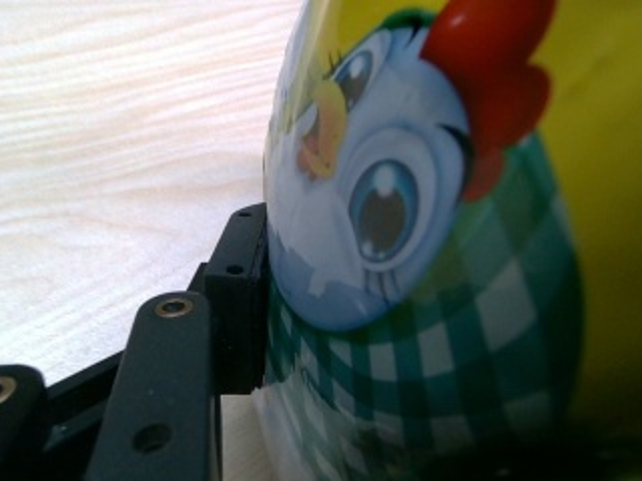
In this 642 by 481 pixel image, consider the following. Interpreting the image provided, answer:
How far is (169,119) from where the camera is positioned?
7.05 inches

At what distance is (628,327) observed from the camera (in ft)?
0.14

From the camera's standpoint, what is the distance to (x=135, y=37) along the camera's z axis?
0.685 ft

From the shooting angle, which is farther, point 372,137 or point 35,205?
point 35,205

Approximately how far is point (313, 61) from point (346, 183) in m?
0.02

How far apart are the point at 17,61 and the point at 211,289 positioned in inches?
6.31

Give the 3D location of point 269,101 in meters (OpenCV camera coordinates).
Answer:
(-0.024, -0.066, 0.205)

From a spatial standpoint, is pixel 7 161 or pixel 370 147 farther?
pixel 7 161

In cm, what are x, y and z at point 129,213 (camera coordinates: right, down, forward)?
(-6.4, -0.9, 14.6)

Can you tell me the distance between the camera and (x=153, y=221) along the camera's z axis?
146 mm

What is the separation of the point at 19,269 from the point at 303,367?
0.10 m

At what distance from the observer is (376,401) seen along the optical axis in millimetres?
65

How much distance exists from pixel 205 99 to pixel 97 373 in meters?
0.15

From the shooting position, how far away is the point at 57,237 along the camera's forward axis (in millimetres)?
134

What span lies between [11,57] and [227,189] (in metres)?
0.11

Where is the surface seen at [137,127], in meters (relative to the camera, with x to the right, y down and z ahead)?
(-0.073, -0.045, 0.171)

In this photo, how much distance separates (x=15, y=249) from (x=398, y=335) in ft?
0.40

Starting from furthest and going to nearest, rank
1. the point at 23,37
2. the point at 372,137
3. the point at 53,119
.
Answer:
the point at 23,37 > the point at 53,119 > the point at 372,137

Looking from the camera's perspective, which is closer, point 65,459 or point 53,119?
point 65,459

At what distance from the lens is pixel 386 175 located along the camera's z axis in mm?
62

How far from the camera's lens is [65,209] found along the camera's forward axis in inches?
5.52

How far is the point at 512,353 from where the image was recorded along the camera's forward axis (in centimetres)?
5.0

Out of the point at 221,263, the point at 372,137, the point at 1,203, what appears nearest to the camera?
the point at 372,137
